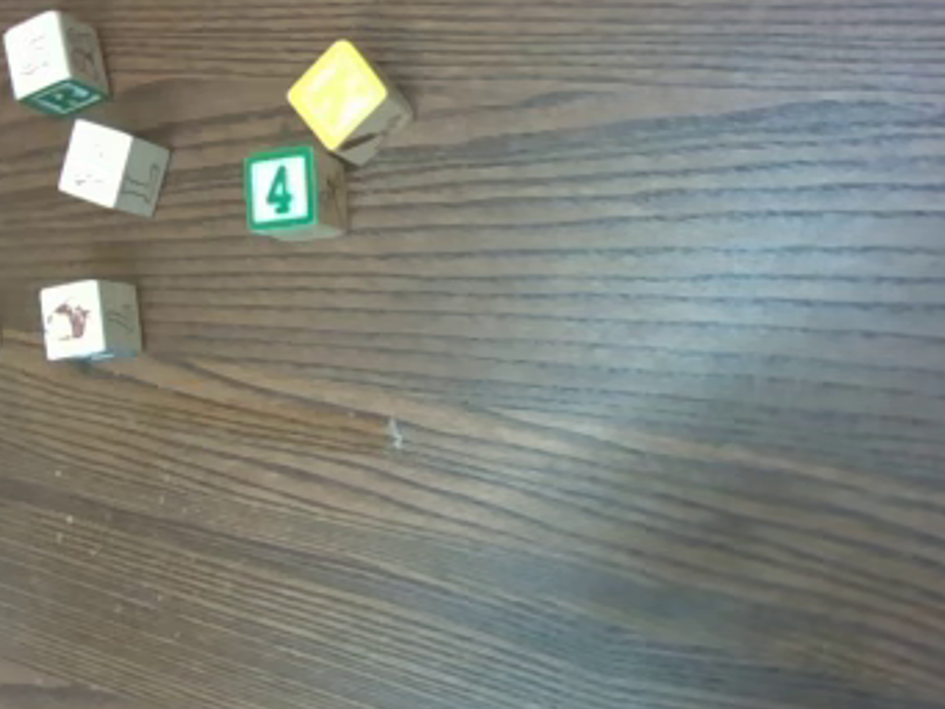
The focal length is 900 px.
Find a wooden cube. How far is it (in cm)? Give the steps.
Pixel: (353, 103)
Edges: (311, 67), (384, 140)
Apparent size = √((384 - 311)² + (140 - 67)²) = 103 px
Actual size ≈ 3.7 cm
Depth = focal length · actual size / apparent size = 900 · 3.7 / 103 = 32.3 cm
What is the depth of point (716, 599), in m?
0.318
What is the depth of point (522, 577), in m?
0.344
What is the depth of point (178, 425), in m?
0.398
